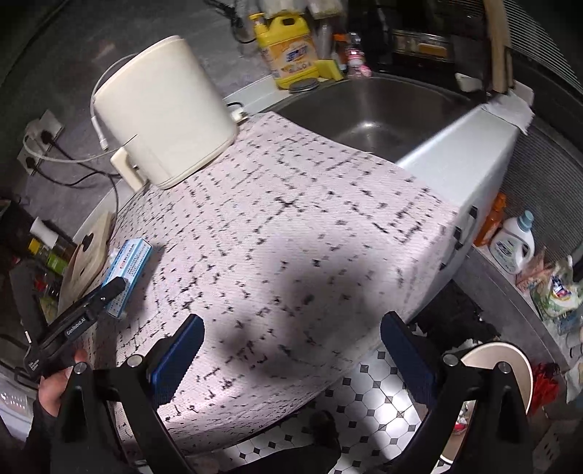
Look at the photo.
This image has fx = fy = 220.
Give me the depth of pixel (175, 126).

12 in

Is pixel (372, 267) nearer the camera than pixel (310, 194), or is it the reverse?

pixel (372, 267)

Out of pixel (399, 398) and pixel (267, 324), which is closer in?

pixel (267, 324)

Depth estimate for pixel (210, 317), please.

8 in

What distance is pixel (439, 294) from the camera at?

34 in

